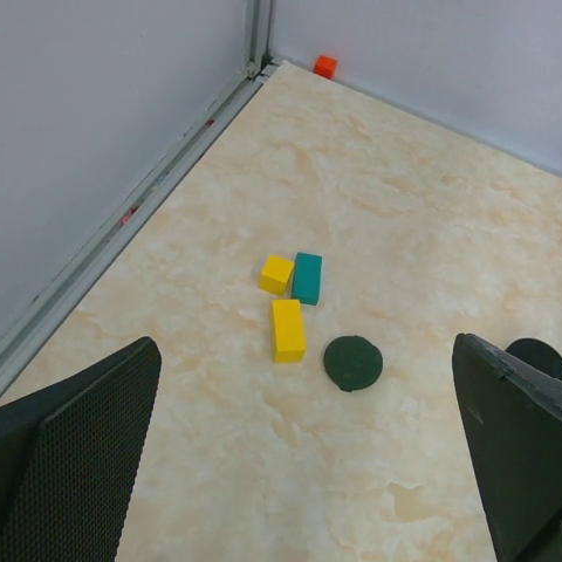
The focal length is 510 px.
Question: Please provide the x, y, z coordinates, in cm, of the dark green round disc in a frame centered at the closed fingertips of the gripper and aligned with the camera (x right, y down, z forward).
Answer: (4.3, 5.0, 30.0)

